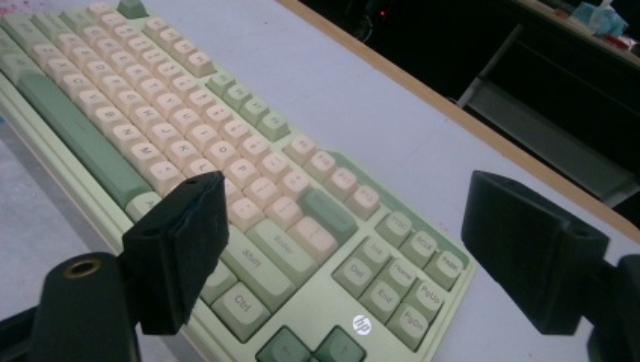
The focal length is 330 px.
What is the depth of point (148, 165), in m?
0.19
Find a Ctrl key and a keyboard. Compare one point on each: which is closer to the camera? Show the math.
Ctrl key: pixel (239, 308), depth ≈ 15.0 cm
Keyboard: pixel (337, 285), depth ≈ 17.8 cm
Comparison: 15.0 < 17.8
Answer: Ctrl key
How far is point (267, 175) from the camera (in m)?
0.21
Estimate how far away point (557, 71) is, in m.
1.31
